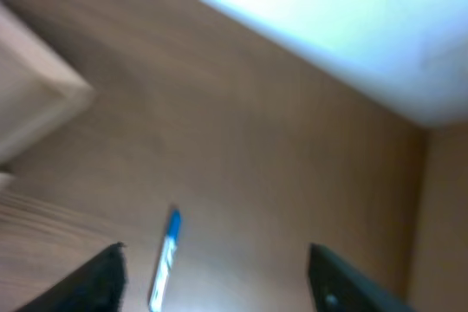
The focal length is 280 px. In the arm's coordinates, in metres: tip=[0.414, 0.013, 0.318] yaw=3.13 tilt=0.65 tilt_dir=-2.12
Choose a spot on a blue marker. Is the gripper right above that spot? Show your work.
Blue marker: pixel (170, 243)
Spot straight below the gripper: (135, 204)
Offset right in the image ≈ 0.049 m
Offset up in the image ≈ -0.054 m
Image right, in the arm's axes = (cos(yaw), sin(yaw)) = (cos(3.13), sin(3.13)) = (-1.000, 0.012)
Image up, in the arm's axes = (-sin(yaw), cos(yaw)) = (-0.012, -1.000)
Move = offset right × image right + offset up × image up = 0.049 × (-1.000, 0.012) + (-0.054) × (-0.012, -1.000) = (-0.048, 0.055) m
Target = tip + move = (0.414, 0.013) + (-0.048, 0.055) = (0.366, 0.068) m
Length of the move = √((-0.048)² + 0.055²) = 0.073 m
Lined up (within 0.02 m)? 0.073 ≥ 0.02, so no
